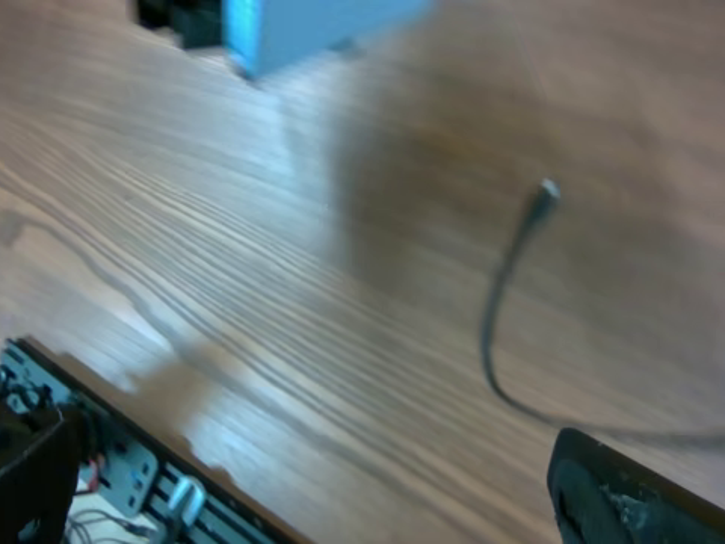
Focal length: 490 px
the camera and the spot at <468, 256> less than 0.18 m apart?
No
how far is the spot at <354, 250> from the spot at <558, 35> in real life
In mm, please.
About 228 mm
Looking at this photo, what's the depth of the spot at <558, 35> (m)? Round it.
About 0.39 m
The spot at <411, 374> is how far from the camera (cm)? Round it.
About 40 cm
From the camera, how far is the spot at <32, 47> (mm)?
About 556 mm
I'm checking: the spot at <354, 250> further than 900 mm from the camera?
No
